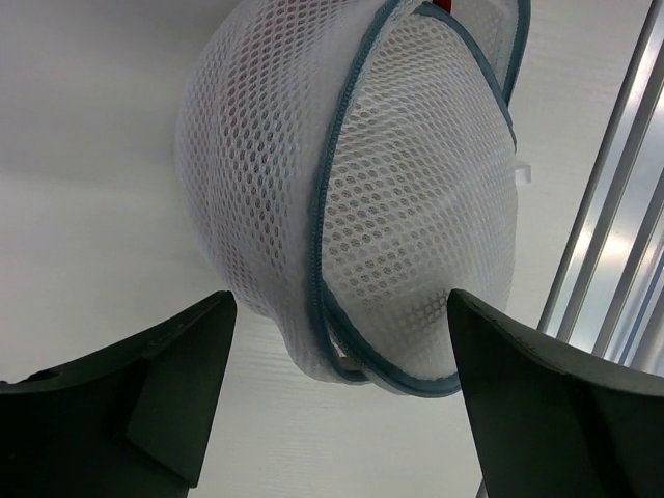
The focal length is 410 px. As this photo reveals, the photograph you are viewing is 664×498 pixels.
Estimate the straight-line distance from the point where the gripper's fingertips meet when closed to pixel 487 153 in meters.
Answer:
0.088

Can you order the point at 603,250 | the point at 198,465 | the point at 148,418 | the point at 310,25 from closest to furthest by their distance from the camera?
1. the point at 148,418
2. the point at 198,465
3. the point at 310,25
4. the point at 603,250

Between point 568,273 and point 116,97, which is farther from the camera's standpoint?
point 568,273

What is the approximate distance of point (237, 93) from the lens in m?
0.132

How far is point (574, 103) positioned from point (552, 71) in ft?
0.076

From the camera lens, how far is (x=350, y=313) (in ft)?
0.436

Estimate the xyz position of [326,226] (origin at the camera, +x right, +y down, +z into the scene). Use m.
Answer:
(-0.004, -0.007, 0.132)

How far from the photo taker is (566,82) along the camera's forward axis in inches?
9.03

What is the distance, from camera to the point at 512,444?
94 mm

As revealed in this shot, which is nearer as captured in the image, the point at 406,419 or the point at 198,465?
the point at 198,465

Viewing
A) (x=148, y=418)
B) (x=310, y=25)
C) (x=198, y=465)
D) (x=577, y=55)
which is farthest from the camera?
(x=577, y=55)

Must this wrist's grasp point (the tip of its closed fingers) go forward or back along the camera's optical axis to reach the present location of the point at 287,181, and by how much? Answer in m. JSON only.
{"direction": "back", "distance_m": 0.028}

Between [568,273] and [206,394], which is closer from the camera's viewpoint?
[206,394]

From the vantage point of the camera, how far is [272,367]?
0.262 meters

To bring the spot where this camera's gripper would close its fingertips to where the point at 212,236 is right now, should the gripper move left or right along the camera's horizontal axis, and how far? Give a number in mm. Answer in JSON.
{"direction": "left", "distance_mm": 47}

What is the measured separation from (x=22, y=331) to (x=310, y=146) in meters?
0.232

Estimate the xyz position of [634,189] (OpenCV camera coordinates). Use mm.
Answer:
(184, -37, 249)

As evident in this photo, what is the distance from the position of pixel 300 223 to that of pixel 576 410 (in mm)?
82

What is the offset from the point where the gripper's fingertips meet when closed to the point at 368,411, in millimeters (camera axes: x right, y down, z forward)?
(21, 92, 128)

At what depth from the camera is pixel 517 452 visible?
0.091 meters

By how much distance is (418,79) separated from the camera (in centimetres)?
15.7

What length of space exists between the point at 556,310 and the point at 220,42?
0.253 m

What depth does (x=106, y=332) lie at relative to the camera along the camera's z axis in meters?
0.245

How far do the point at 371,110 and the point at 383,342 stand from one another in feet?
0.268

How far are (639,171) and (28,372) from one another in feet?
1.303

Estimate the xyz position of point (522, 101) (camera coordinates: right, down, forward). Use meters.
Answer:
(0.106, -0.085, 0.230)

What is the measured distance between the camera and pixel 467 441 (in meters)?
0.291
